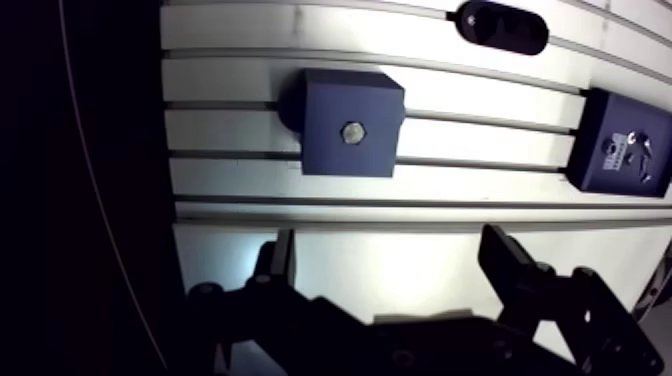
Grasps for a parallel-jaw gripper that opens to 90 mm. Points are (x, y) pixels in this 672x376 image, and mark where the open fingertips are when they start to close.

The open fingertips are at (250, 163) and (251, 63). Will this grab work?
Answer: No

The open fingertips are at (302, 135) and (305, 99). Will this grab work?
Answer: No

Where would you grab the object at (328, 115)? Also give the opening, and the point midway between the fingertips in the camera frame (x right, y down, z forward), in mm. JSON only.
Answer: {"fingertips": [[293, 94], [401, 78]], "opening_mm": 90, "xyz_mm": [21, -86, 303]}

